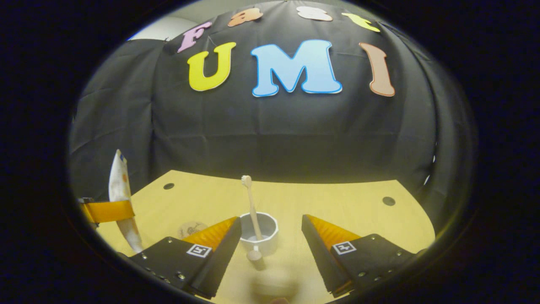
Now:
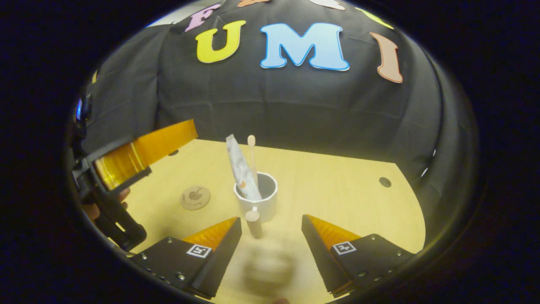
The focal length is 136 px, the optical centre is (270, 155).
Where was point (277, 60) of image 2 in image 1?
[269, 87]
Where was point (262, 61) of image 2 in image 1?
[253, 88]
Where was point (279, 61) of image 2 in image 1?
[270, 88]
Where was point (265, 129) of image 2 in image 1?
[262, 163]
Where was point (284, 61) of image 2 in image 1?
[276, 87]
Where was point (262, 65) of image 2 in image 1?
[254, 93]
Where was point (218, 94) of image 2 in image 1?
[212, 126]
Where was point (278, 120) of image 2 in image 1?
[274, 151]
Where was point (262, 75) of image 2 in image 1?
[254, 104]
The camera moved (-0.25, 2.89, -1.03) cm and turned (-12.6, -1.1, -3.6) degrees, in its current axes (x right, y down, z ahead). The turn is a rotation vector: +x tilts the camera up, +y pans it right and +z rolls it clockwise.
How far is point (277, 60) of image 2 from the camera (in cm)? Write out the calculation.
Same point in image 1: (269, 87)
Lens distortion: too large to triangulate
Depth by eye ≈ 42.8 cm
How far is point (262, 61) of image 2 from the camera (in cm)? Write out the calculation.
Same point in image 1: (253, 88)
Lens distortion: too large to triangulate
Depth by eye ≈ 44.7 cm
